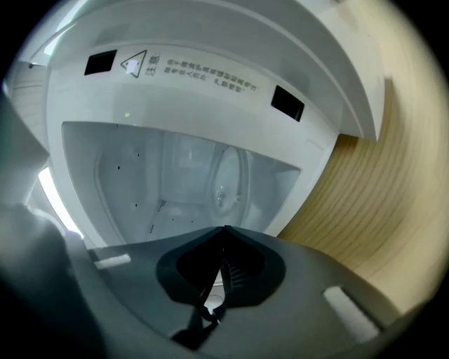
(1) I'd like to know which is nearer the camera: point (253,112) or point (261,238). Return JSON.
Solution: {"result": "point (253,112)"}
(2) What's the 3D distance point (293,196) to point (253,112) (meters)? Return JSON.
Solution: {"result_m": 0.068}
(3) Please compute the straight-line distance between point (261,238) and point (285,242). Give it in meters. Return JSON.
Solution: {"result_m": 0.020}
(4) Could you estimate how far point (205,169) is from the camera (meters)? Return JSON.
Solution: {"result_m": 0.290}
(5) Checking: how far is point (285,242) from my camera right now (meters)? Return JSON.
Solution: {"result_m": 0.069}
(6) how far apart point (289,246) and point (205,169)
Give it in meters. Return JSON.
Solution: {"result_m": 0.257}
